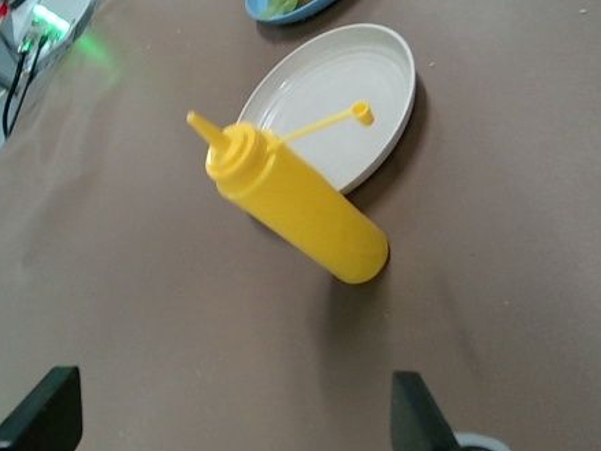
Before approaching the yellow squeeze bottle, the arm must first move 0 cm to the right and 5 cm up.
